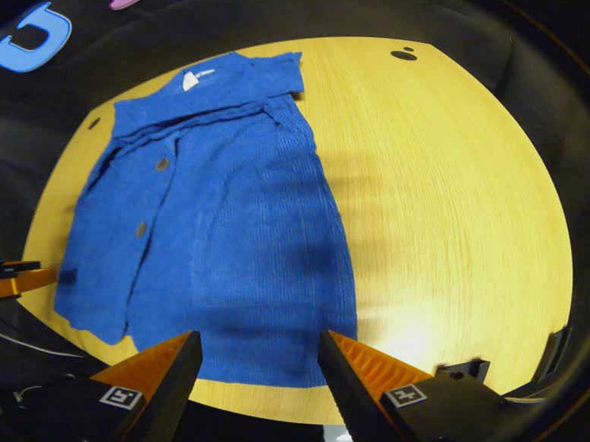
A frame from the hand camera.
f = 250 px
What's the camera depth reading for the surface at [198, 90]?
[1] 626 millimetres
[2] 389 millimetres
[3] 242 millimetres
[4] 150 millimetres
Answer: 2
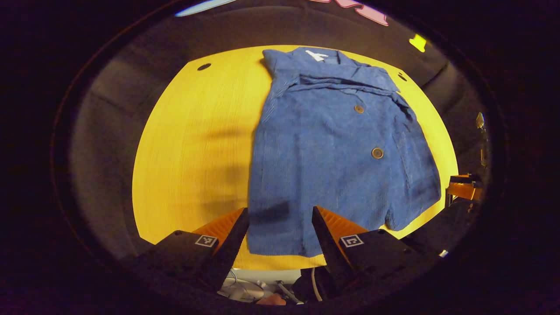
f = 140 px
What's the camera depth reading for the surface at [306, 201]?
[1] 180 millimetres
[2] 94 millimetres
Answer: 1
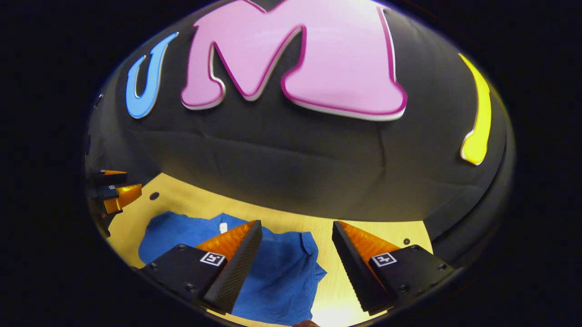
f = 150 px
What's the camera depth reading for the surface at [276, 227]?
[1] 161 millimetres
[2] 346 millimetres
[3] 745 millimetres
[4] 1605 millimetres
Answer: 2
